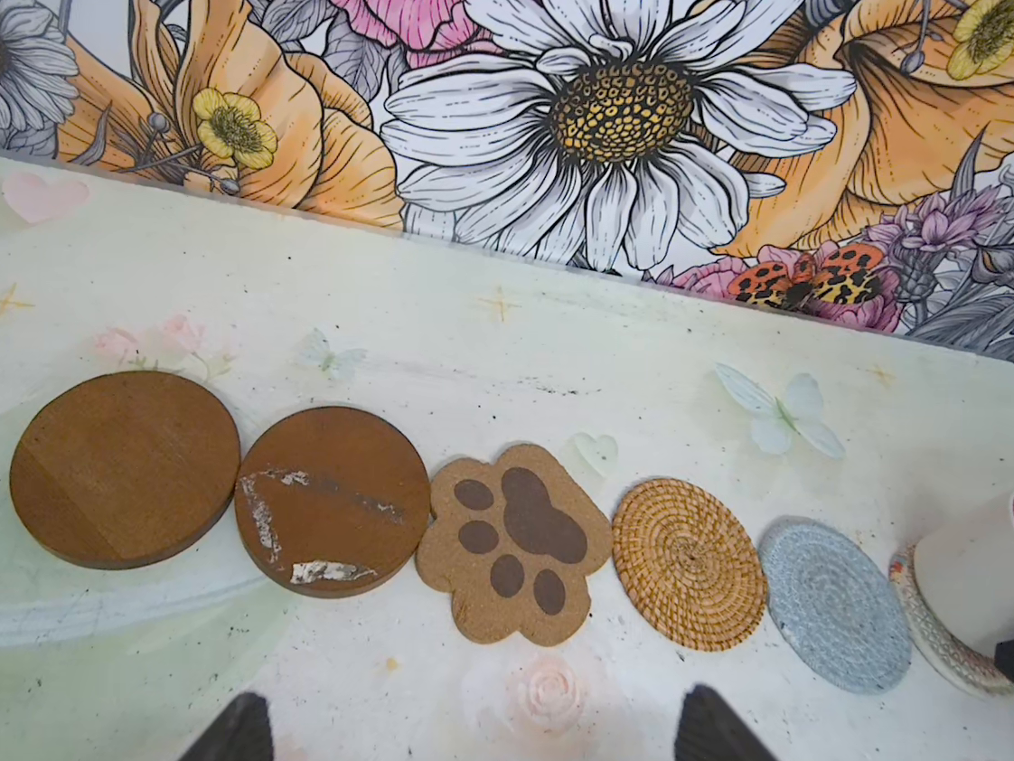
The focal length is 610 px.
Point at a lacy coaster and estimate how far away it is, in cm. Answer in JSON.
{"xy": [932, 628], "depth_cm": 41.6}
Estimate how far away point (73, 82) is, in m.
0.431
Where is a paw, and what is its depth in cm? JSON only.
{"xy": [514, 544], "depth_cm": 36.6}
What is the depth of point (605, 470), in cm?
42.5
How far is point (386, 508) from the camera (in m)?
0.351
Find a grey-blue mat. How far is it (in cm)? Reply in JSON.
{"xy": [835, 605], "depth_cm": 40.4}
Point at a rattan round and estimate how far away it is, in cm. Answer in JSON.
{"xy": [688, 562], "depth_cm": 39.4}
